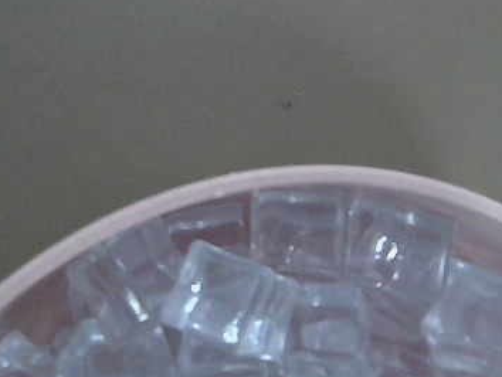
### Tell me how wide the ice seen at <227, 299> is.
Probably around 30 mm.

